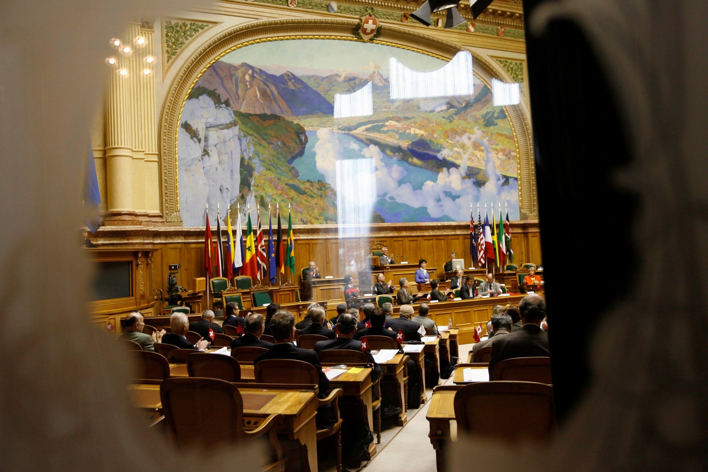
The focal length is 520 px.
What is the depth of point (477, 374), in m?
3.105
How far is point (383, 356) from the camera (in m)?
4.531
